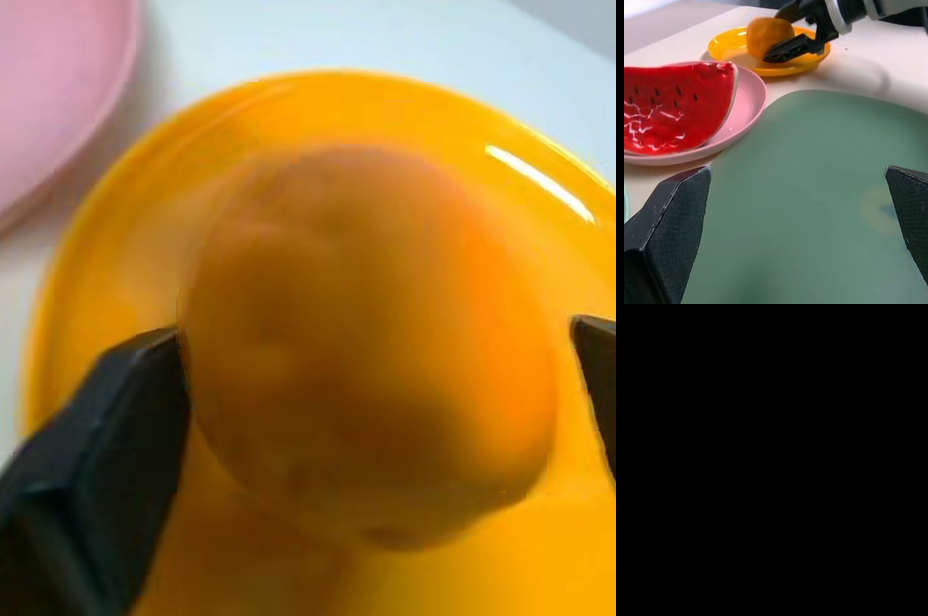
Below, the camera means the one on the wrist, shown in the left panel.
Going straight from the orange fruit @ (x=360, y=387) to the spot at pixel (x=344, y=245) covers 2.3 cm.
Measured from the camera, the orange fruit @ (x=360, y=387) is 7.6 cm away.
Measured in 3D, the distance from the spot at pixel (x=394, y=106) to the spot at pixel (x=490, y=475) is 14.0 cm.
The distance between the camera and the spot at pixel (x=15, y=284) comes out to 12.2 cm.
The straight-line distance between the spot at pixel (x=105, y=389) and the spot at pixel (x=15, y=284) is 6.9 cm.
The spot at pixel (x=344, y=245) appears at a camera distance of 8.2 cm.
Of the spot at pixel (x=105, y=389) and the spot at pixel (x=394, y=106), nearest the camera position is the spot at pixel (x=105, y=389).
